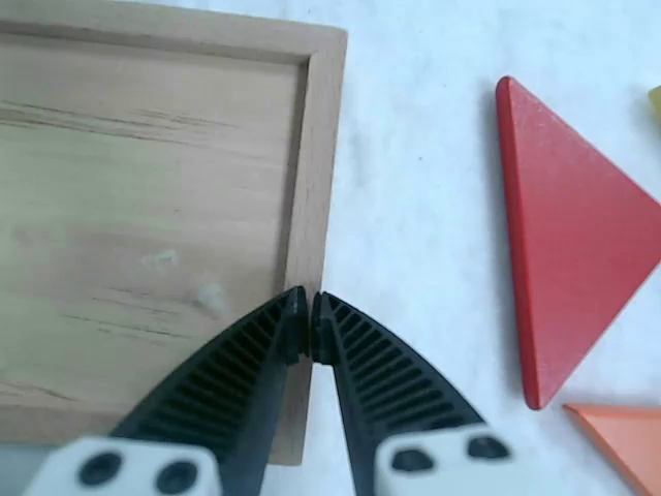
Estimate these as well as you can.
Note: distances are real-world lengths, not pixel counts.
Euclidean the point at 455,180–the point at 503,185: 14 millimetres
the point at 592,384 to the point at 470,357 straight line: 34 millimetres
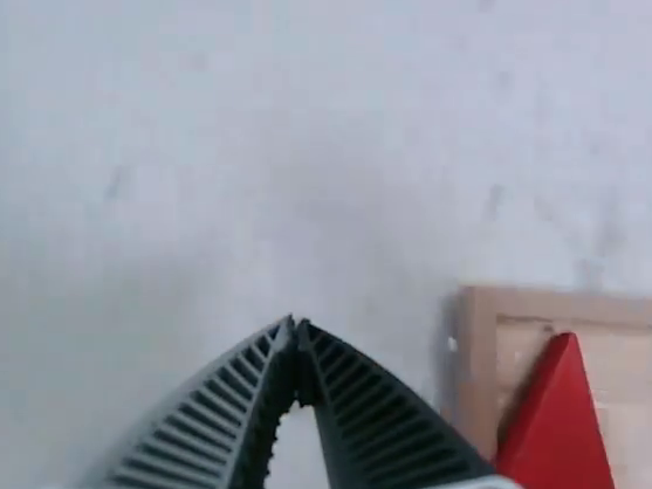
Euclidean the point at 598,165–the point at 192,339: 151 millimetres
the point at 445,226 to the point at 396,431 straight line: 97 millimetres
